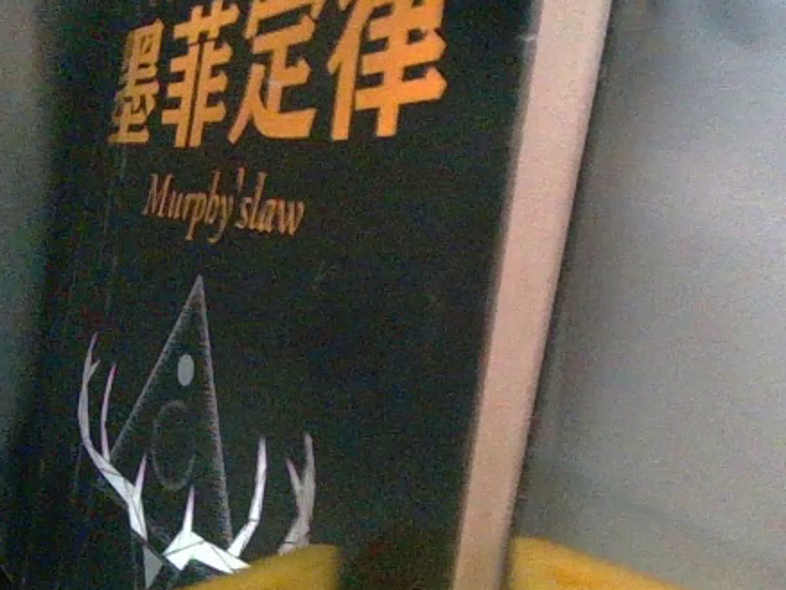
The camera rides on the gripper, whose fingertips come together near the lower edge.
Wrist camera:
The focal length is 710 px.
Query: In 3D, how far are the fingertips from the black book at (x=282, y=241)?
1) 9 inches
2) 2 inches
3) 4 inches
Result: 2
